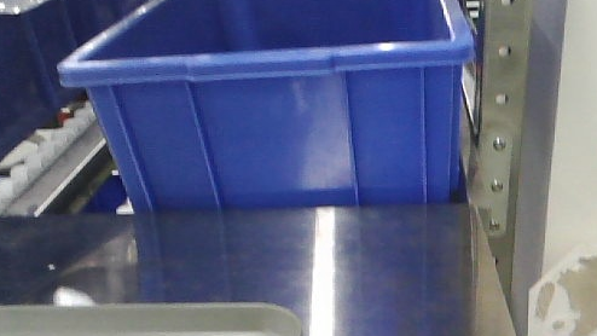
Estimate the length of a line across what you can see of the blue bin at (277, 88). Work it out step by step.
Real size ≈ 31.5 cm
Opposite edges: (89, 94), (459, 83)
Size in the image = sqrt((459 - 89)^2 + (94 - 83)^2) = 370 px
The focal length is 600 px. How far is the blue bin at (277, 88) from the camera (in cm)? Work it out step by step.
Distance = focal length * real size / size in the image = 600 * 31.5 / 370 = 51.1 cm
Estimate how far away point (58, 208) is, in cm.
65.3
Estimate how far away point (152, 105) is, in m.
0.519
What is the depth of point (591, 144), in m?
0.735
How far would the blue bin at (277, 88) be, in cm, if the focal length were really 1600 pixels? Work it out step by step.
Distance = focal length * real size / size in the image = 1600 * 31.5 / 370 = 136.2 cm
